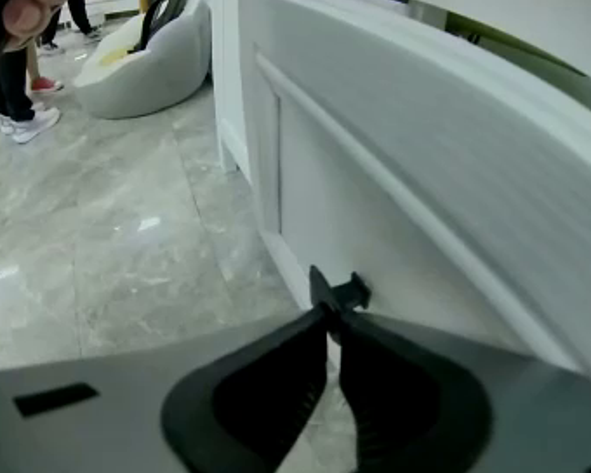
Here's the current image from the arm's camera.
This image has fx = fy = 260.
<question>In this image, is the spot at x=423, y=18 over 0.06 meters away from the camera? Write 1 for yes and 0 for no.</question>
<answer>1</answer>
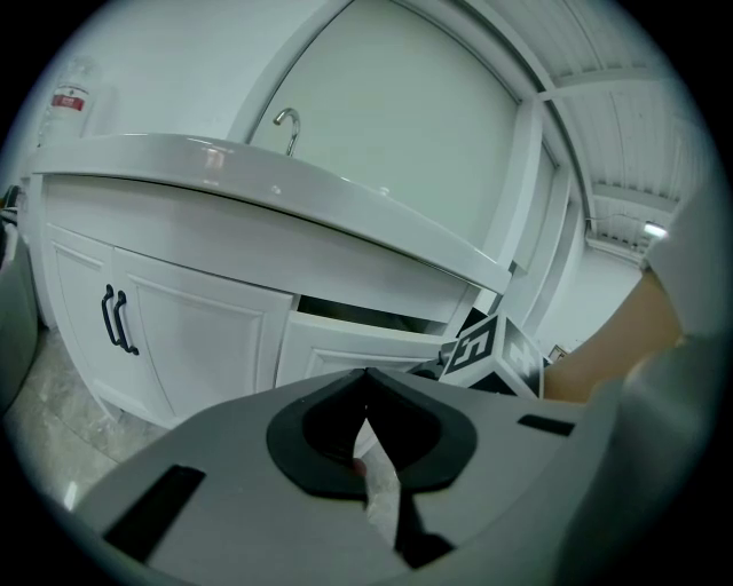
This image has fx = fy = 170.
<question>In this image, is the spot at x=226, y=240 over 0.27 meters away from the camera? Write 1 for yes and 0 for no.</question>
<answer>0</answer>
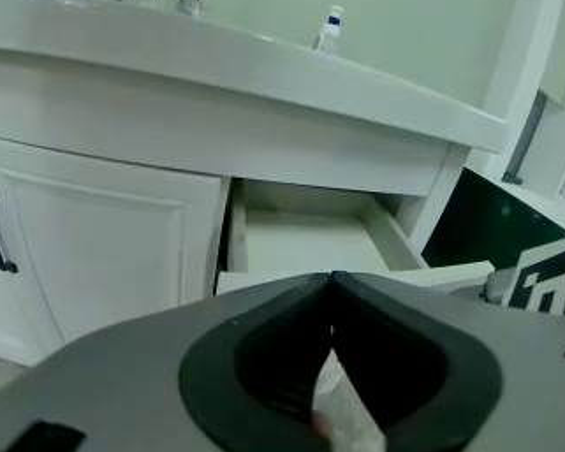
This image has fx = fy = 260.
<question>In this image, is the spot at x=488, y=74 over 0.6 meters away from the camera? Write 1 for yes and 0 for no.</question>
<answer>1</answer>
